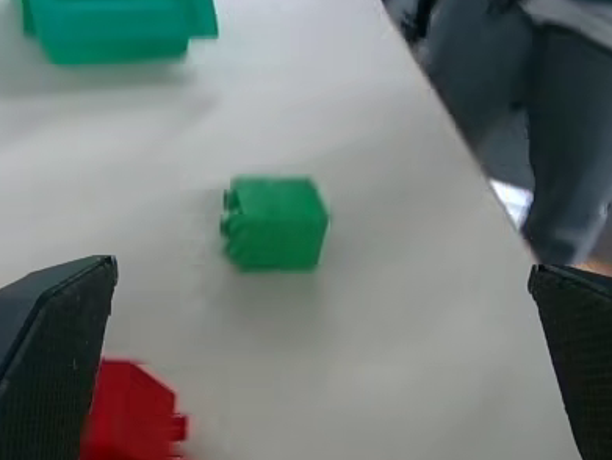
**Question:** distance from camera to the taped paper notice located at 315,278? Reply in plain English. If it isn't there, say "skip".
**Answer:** skip

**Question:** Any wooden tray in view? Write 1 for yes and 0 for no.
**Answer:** 0

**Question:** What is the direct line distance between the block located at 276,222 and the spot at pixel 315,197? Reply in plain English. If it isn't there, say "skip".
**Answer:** It comes to 2.7 centimeters.

